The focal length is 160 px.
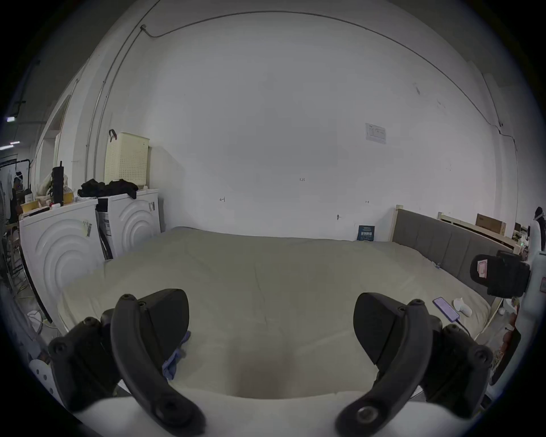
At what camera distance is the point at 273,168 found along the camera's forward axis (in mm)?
1235

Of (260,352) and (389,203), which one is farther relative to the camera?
(389,203)

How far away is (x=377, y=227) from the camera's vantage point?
130.9cm

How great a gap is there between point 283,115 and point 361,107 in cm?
74.6

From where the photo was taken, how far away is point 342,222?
4.292 feet

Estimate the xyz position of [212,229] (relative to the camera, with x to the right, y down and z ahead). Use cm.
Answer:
(-53.0, 8.7, 134.3)

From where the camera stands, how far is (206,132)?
117.7 centimetres

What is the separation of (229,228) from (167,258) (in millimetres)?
651

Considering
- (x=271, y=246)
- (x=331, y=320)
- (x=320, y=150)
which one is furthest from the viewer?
(x=320, y=150)

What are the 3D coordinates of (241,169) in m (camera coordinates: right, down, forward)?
(-0.255, -0.403, 1.241)

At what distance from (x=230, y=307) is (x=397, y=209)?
1536 mm

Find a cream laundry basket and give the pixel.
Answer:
(127,159)

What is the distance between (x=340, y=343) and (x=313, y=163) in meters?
1.193

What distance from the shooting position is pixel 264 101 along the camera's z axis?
111.4cm

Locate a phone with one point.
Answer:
(446,309)

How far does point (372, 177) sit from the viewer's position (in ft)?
4.002

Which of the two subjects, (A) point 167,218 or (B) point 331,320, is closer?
(B) point 331,320

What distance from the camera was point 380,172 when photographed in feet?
3.962

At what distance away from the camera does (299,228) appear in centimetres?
132.3
